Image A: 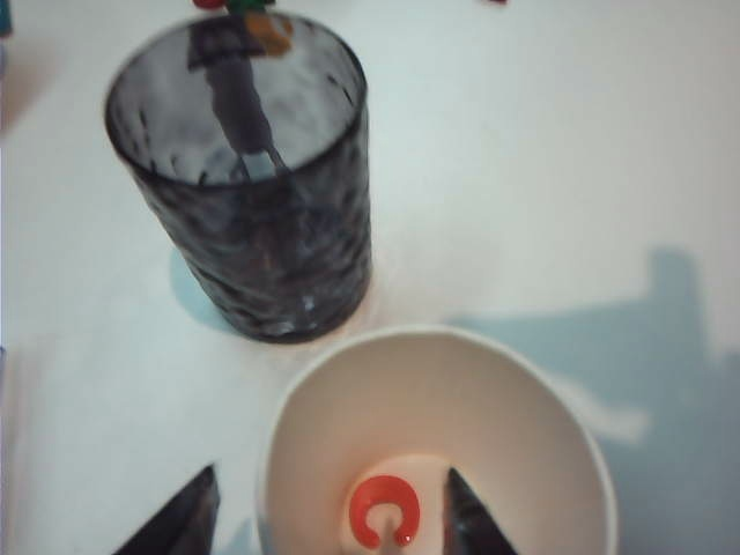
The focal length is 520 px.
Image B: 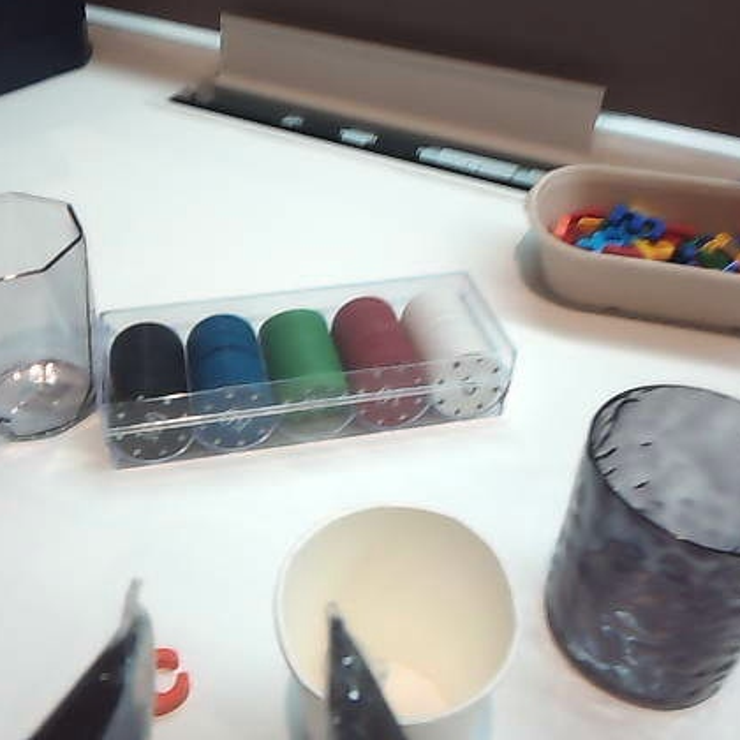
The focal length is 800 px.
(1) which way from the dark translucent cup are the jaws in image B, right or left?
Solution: left
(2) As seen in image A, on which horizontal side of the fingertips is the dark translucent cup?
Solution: left
